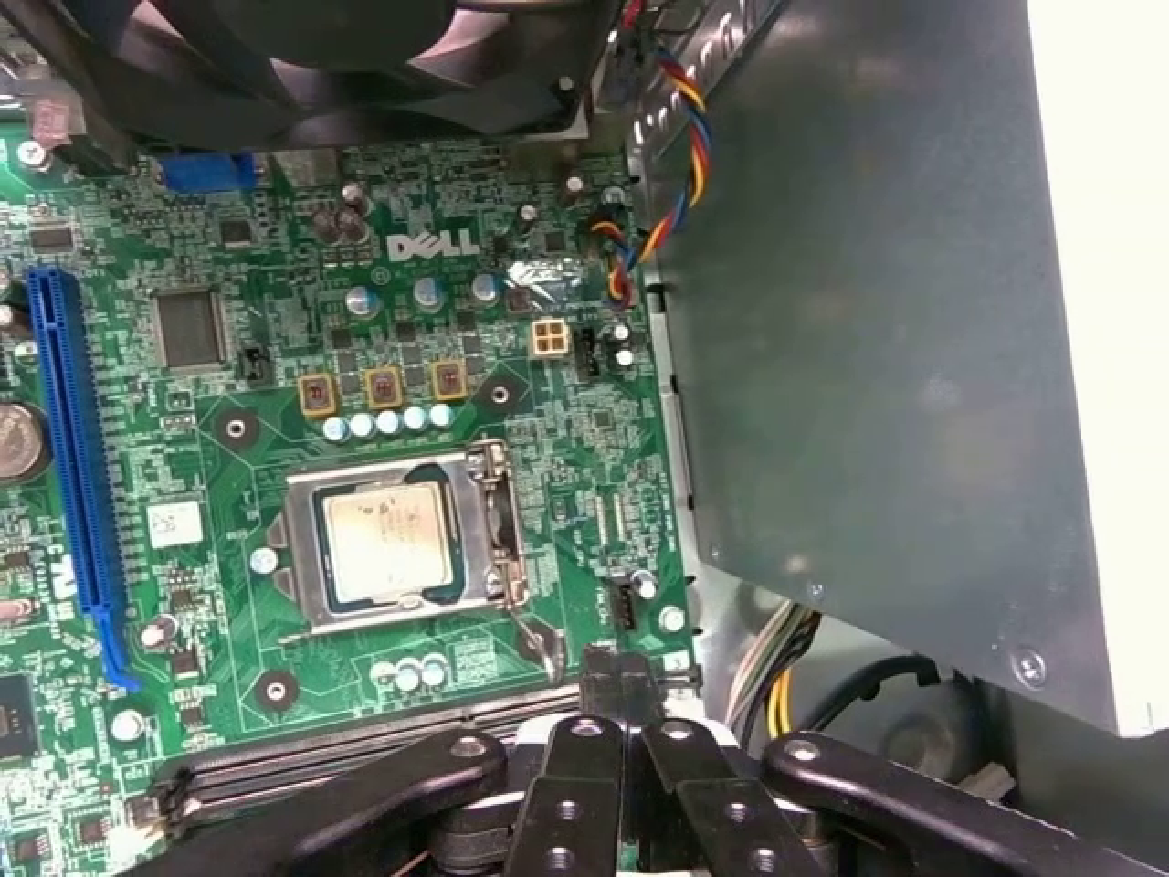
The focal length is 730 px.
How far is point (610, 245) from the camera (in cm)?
22.4
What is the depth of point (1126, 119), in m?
0.092
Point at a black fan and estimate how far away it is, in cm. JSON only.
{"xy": [189, 73], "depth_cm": 13.8}
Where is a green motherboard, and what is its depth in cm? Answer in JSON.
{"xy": [371, 410], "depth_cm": 21.1}
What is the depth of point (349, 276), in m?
0.210
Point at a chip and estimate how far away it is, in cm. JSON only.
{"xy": [189, 329], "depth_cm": 20.0}
